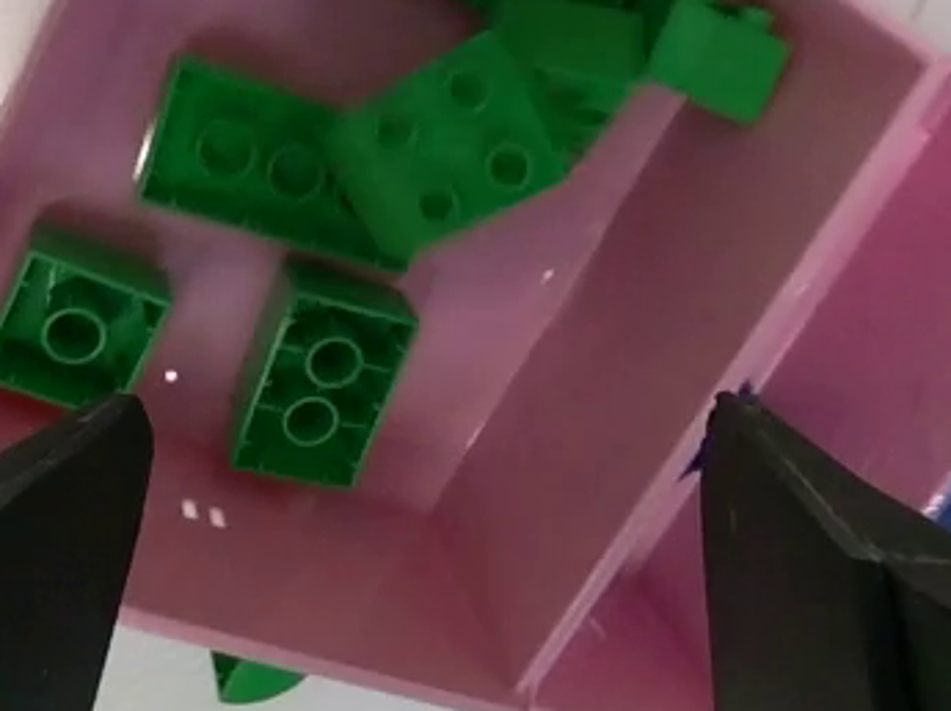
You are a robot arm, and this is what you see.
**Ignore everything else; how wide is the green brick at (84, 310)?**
0.031 meters

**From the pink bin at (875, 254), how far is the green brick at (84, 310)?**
0.209 meters

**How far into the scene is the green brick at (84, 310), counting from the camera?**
0.224 meters

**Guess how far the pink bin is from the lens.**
0.298 meters

